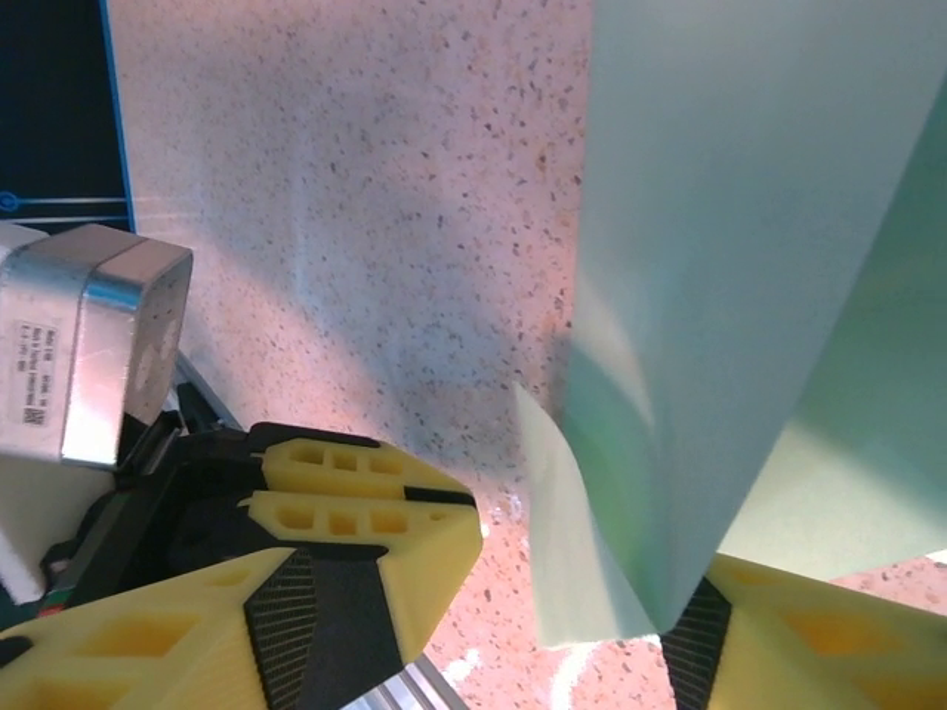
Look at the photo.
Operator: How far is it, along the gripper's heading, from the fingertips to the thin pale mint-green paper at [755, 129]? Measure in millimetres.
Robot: 50 millimetres
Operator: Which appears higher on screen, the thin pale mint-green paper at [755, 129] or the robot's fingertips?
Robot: the thin pale mint-green paper at [755, 129]
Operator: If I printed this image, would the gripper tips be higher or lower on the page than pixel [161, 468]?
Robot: lower
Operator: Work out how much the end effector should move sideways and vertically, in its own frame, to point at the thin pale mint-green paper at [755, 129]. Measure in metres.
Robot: 0.052 metres right, then 0.063 metres up
